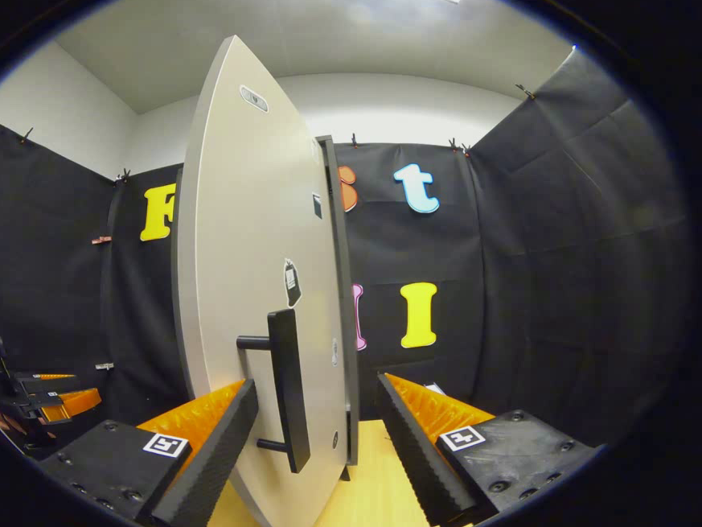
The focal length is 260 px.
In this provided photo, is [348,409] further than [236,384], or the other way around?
[348,409]

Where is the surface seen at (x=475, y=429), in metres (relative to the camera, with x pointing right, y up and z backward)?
(0.052, -0.070, -0.071)

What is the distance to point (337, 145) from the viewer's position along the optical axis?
102.9 centimetres

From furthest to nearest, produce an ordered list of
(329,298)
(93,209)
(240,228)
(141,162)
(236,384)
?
(141,162) > (93,209) > (329,298) > (240,228) > (236,384)

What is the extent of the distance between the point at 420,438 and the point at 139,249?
1.18 metres

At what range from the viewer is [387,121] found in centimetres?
117.5

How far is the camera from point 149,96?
41.91 inches

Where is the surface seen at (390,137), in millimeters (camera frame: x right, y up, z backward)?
(222, 704, -1142)

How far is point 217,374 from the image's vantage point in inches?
4.61

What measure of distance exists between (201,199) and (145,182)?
1205 mm

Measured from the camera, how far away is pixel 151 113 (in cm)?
112.3

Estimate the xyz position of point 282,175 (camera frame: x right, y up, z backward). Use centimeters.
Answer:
(-6.9, 10.6, -25.0)

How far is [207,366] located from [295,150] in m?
0.30

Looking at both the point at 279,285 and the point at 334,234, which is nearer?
the point at 279,285

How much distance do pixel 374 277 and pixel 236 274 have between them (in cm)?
81.9

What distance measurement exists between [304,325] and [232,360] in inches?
4.96

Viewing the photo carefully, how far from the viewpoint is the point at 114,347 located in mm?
709

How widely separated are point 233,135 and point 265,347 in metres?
0.18

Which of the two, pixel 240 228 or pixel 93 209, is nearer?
pixel 240 228

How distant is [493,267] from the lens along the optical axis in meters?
0.95

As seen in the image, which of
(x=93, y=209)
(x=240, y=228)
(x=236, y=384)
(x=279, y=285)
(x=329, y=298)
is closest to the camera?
(x=236, y=384)

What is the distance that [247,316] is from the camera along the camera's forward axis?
0.16 m

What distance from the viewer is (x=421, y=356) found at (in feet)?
3.06
